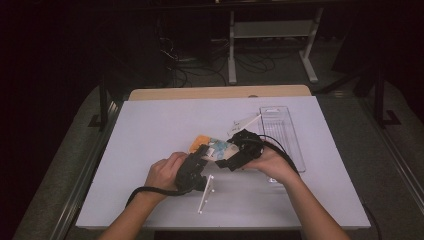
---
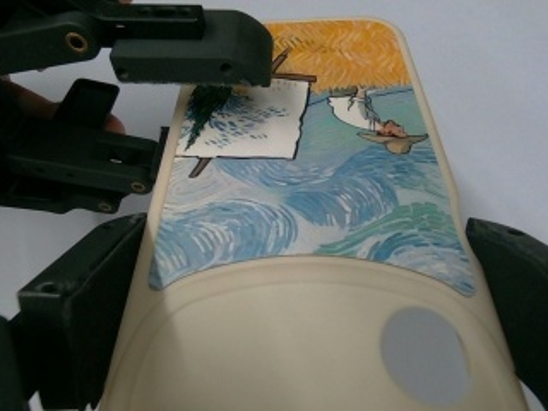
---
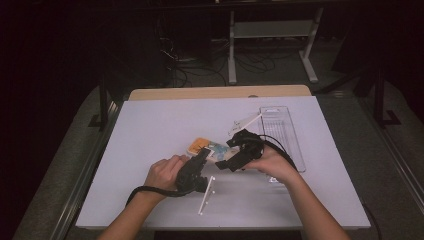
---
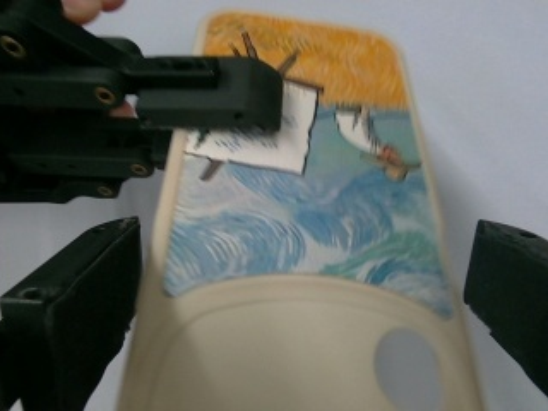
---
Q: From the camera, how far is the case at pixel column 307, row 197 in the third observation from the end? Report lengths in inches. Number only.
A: 3.5
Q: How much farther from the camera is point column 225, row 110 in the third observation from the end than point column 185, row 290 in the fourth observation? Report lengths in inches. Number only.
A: 1.1
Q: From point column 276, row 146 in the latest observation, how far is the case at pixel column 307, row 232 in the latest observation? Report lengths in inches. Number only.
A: 1.0
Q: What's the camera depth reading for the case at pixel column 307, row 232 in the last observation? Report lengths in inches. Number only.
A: 3.4
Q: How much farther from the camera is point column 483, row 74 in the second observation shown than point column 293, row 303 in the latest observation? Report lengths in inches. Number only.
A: 6.2
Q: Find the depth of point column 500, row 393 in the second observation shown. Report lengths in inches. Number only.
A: 2.7
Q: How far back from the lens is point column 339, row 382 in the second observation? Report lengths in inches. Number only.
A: 2.7
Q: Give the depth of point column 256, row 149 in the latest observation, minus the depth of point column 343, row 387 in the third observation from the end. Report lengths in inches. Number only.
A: 1.1
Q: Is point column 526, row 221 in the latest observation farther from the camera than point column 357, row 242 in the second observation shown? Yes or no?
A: yes
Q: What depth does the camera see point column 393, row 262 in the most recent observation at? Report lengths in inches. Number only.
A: 3.3
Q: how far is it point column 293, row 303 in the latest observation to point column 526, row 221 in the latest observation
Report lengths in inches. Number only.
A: 6.5
